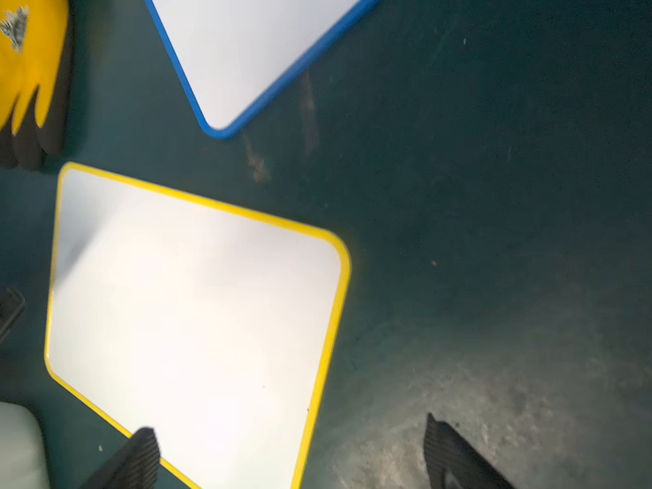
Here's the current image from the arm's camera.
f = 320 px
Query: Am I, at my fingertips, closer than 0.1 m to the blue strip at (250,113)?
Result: no
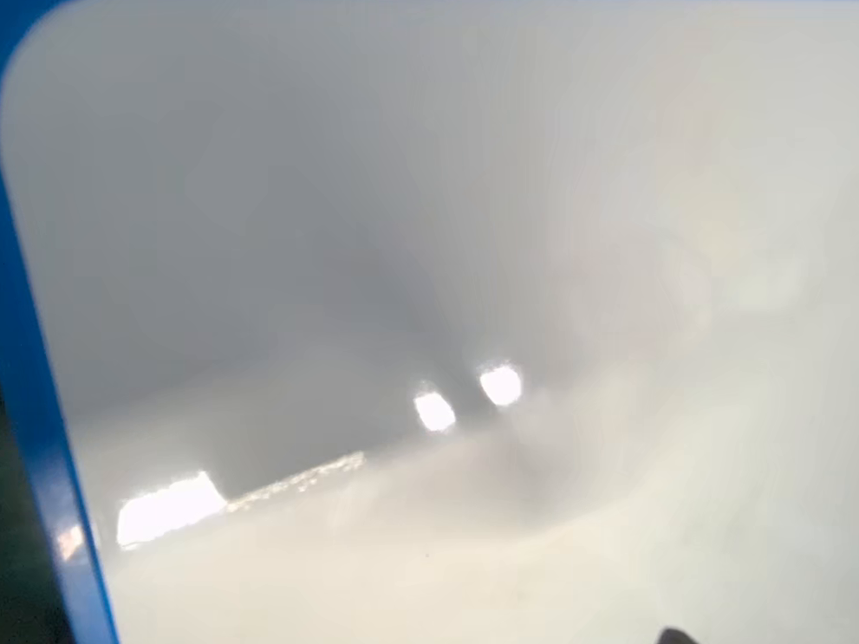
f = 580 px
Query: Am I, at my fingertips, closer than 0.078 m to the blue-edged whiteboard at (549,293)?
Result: yes
